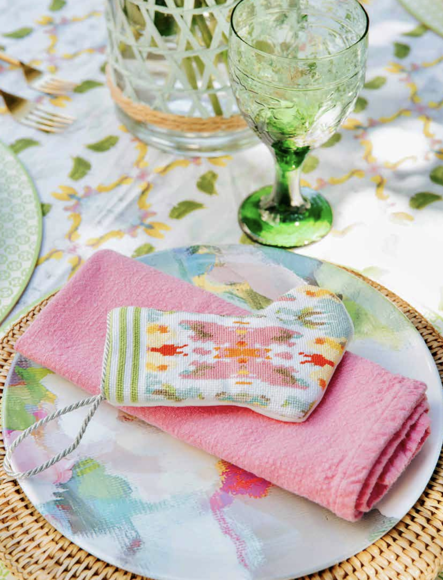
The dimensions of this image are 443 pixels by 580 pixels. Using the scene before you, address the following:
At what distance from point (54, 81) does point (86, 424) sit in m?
0.57

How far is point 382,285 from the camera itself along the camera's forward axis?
0.65 metres

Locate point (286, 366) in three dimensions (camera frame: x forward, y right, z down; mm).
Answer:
(486, 45, 53)

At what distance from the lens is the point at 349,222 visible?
2.43 ft

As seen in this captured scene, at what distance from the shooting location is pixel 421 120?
2.78ft

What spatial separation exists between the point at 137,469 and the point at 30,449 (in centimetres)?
8

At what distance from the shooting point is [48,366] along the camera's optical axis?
53 centimetres

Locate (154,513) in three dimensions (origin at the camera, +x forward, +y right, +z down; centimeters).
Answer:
(46, -4, 15)

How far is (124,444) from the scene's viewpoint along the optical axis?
0.50 meters

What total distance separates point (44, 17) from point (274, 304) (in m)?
0.70

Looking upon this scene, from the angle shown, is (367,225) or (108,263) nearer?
(108,263)

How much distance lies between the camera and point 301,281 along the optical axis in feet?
1.98

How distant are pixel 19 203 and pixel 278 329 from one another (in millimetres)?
385

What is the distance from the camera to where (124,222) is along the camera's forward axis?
2.48 feet

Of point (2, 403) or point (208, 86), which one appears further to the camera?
point (208, 86)

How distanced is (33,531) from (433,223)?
19.6 inches

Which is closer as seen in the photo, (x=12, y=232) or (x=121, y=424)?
(x=121, y=424)

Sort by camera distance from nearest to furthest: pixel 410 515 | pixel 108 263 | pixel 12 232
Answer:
pixel 410 515 → pixel 108 263 → pixel 12 232

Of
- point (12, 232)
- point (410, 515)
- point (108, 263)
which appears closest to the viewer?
point (410, 515)

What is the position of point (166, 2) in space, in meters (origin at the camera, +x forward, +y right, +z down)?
(0.70, -0.06, -0.29)

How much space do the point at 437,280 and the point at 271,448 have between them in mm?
311

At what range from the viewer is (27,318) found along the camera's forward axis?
587mm

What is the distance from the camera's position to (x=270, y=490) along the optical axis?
47 cm
